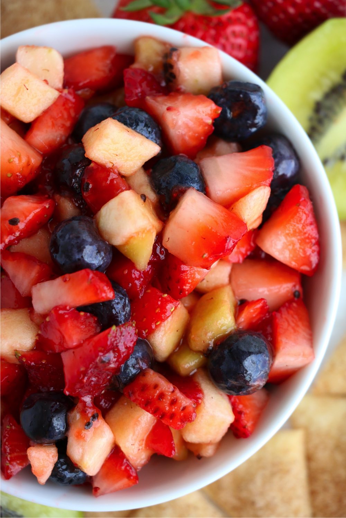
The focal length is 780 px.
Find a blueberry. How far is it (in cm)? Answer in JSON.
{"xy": [240, 363], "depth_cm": 17.4}
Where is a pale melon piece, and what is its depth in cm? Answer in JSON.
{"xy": [118, 146], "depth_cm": 17.2}
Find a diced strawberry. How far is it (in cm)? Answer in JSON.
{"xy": [293, 232], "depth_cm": 18.6}
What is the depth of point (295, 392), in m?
0.19
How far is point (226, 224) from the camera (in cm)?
17.1
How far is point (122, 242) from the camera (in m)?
0.17
